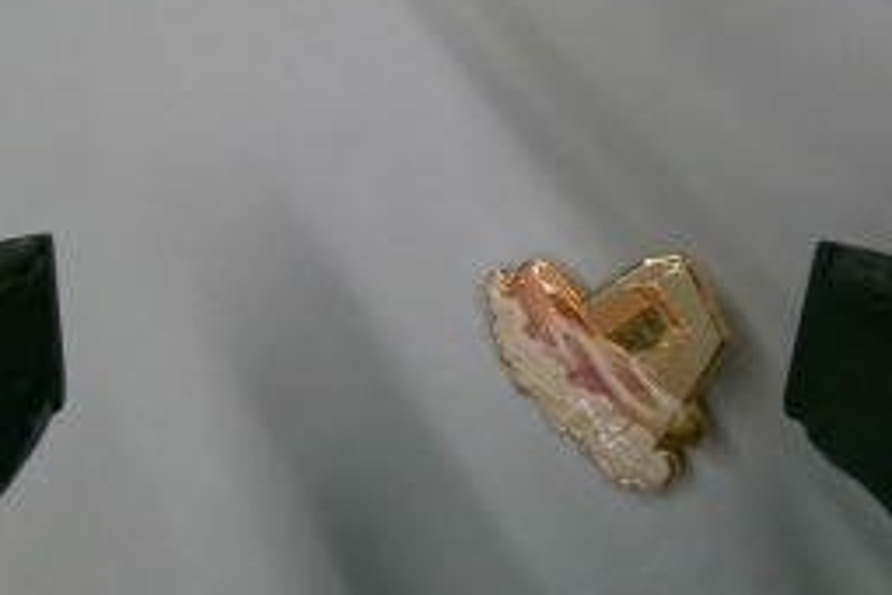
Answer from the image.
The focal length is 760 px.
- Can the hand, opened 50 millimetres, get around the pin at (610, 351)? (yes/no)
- yes
